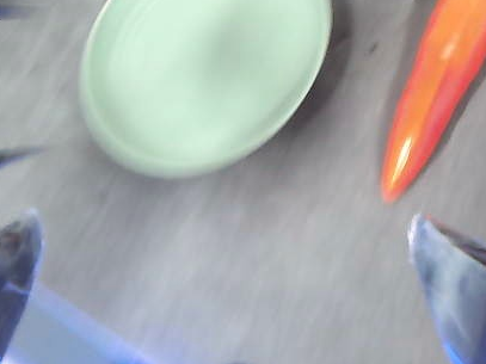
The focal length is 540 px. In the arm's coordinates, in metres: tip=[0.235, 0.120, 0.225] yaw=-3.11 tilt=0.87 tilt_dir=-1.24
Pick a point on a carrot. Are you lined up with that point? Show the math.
Carrot: pixel (442, 80)
Spot straight below the gripper: (349, 322)
Error right in the image ≈ 0.072 m
Error up in the image ≈ 0.129 m
Image right, in the arm's axes = (cos(yaw), sin(yaw)) = (cos(-3.11), sin(-3.11)) = (-1.000, -0.032)
Image up, in the arm's axes = (-sin(yaw), cos(yaw)) = (0.032, -1.000)
Move = error right * image right + error up * image up = 0.072 * (-1.000, -0.032) + 0.129 * (0.032, -1.000) = (-0.068, -0.131) m
New position = tip + move = (0.235, 0.120) + (-0.068, -0.131) = (0.167, -0.011) m
Distance to move = sqrt((-0.068)^2 + (-0.131)^2) = 0.148 m
Lined up (within 0.02 m)? 0.148 >= 0.02, so no
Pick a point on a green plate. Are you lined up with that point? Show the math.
Green plate: pixel (209, 45)
Spot straight below the gripper: (349, 322)
Error right in the image ≈ -0.089 m
Error up in the image ≈ 0.207 m
Image right, in the arm's axes = (cos(yaw), sin(yaw)) = (cos(-3.11), sin(-3.11)) = (-1.000, -0.032)
Image up, in the arm's axes = (-sin(yaw), cos(yaw)) = (0.032, -1.000)
Move = error right * image right + error up * image up = -0.089 * (-1.000, -0.032) + 0.207 * (0.032, -1.000) = (0.096, -0.204) m
New position = tip + move = (0.235, 0.120) + (0.096, -0.204) = (0.331, -0.084) m
Distance to move = sqrt(0.096^2 + (-0.204)^2) = 0.225 m
Lined up (within 0.02 m)? 0.225 >= 0.02, so no
